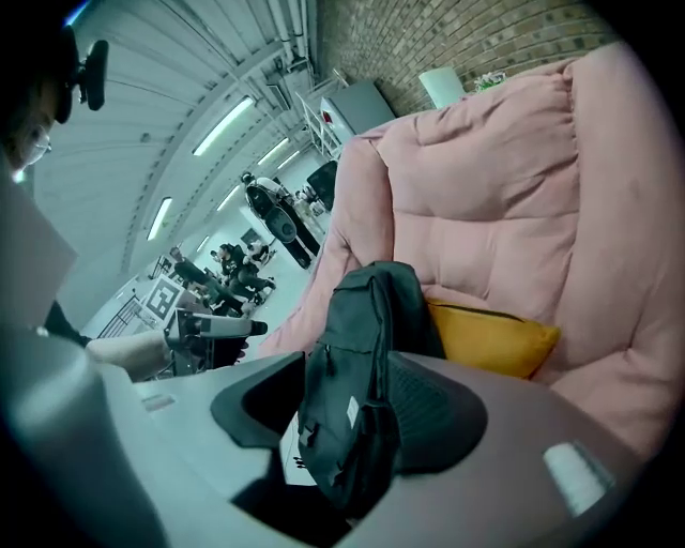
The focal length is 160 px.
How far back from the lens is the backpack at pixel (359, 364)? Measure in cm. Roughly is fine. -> 24
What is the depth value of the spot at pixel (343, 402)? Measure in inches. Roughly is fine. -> 9
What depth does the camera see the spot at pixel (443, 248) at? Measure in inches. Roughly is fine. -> 11
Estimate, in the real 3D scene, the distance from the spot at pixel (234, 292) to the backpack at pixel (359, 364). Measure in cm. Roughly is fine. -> 283
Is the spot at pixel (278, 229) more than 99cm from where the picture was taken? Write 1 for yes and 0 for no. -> 1
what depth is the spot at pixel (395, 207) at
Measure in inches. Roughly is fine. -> 14
